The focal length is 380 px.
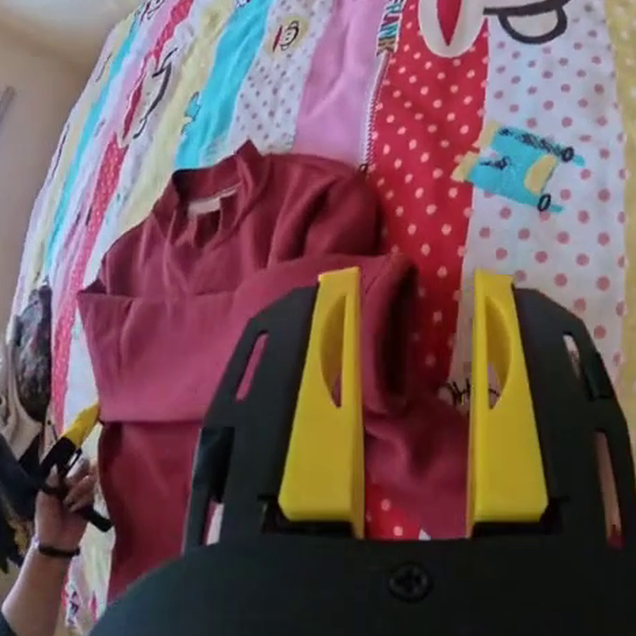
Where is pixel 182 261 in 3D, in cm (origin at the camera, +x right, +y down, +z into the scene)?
(-15.3, -6.0, 41.7)

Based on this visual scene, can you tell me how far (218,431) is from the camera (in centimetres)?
8.0

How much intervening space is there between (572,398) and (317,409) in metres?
0.055

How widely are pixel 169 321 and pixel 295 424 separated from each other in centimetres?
35.7

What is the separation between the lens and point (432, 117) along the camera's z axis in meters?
0.271

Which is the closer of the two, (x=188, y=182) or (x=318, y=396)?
(x=318, y=396)

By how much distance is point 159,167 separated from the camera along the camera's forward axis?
531 mm

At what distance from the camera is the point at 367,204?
0.926 feet

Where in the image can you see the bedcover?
[627,166]

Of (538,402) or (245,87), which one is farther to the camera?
(245,87)

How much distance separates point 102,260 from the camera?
52.1 cm

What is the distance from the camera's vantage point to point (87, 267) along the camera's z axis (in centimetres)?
64.9

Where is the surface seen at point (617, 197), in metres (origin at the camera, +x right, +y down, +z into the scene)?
(0.187, -0.076, 0.180)

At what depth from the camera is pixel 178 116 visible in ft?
1.755

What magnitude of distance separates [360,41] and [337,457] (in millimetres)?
417

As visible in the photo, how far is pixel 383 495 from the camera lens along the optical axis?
0.249 metres

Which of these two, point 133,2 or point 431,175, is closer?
point 431,175

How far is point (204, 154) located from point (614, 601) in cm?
53.2
